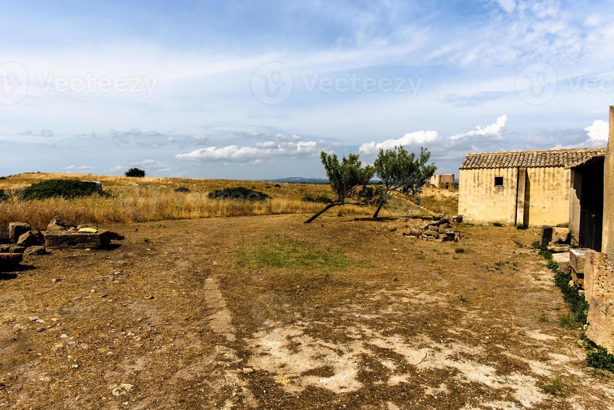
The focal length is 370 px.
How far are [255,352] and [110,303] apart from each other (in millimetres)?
3063

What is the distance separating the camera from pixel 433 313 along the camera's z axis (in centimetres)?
638

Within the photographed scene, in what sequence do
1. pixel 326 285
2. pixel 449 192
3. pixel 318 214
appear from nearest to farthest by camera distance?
pixel 326 285, pixel 318 214, pixel 449 192

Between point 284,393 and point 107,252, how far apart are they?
756 centimetres

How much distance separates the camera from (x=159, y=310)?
616 cm

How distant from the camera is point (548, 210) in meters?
18.5

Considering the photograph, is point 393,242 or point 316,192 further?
point 316,192

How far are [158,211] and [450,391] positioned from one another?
15.2 meters

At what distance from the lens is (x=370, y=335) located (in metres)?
5.37

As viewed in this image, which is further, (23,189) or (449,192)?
(449,192)

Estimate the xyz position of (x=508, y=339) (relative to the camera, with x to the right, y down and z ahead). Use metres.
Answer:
(2.84, 1.90, 5.26)

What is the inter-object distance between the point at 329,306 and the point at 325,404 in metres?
3.25

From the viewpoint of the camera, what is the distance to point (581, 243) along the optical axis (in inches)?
435

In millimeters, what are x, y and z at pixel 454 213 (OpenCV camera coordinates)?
(11356, 678, 28846)

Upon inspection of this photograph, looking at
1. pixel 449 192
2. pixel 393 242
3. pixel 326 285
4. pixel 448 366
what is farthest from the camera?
pixel 449 192

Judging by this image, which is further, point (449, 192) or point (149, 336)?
point (449, 192)

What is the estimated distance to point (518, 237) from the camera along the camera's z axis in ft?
51.9

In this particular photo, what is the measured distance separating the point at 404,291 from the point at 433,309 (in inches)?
46.7

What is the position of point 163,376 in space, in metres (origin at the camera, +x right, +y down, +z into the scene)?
(-1.56, 1.87, 4.04)

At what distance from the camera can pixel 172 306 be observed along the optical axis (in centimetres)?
642

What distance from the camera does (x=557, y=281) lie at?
27.7 feet

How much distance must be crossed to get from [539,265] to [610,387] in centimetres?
713

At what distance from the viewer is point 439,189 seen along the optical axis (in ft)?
151
